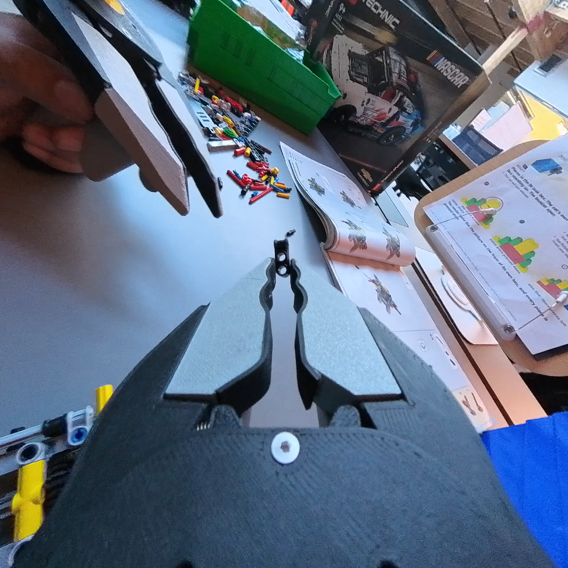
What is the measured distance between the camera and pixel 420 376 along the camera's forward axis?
6.9 centimetres

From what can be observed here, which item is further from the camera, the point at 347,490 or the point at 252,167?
the point at 252,167

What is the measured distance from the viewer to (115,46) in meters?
0.144

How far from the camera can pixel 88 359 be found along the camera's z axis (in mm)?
142

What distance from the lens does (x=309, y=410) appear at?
0.652 ft

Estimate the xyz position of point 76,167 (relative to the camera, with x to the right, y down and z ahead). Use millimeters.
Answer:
(-160, -90, 184)

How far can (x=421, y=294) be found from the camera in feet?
1.413

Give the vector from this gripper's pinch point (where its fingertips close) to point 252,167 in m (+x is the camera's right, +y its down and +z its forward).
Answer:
(-0.046, -0.160, 0.204)

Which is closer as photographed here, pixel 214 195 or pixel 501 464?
pixel 214 195

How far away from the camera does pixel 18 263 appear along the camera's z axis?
150mm

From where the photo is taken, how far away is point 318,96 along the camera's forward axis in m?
0.495

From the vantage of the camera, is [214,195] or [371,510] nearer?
[371,510]

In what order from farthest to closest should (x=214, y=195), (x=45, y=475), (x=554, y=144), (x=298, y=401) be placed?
(x=554, y=144) → (x=298, y=401) → (x=214, y=195) → (x=45, y=475)

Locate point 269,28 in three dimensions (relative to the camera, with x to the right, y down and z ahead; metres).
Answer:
(-0.032, -0.576, 0.538)

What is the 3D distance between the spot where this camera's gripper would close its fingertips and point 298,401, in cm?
12.1

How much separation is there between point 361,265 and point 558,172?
34.7 cm

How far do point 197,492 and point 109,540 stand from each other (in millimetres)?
14

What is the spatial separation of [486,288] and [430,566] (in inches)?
17.73

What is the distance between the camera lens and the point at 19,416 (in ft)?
0.385

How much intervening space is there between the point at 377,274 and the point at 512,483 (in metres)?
0.259

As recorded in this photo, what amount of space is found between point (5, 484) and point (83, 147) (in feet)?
0.574

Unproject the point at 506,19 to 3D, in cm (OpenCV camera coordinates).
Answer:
(456.7, -541.6, 488.3)

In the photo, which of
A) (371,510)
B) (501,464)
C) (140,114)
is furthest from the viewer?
(501,464)

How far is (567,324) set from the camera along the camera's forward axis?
1.079 ft

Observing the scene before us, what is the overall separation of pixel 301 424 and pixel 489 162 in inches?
20.89

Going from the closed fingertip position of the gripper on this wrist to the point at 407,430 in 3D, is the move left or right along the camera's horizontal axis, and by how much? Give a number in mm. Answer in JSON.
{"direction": "right", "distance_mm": 30}

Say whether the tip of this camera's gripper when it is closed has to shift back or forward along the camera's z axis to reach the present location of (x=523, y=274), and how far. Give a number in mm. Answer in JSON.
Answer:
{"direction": "forward", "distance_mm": 210}
